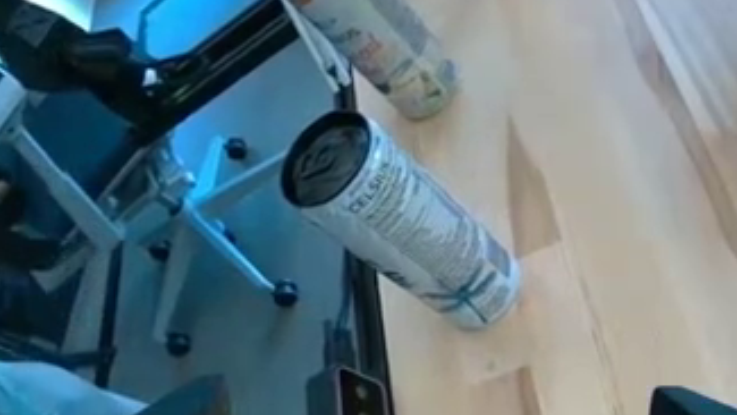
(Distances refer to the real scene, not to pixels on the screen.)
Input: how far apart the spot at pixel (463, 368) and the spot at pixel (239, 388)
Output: 1.438 meters
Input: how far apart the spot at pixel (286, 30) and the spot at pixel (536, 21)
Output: 0.331 meters
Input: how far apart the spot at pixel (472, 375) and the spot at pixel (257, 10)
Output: 0.543 meters
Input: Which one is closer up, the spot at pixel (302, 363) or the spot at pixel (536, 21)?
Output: the spot at pixel (536, 21)
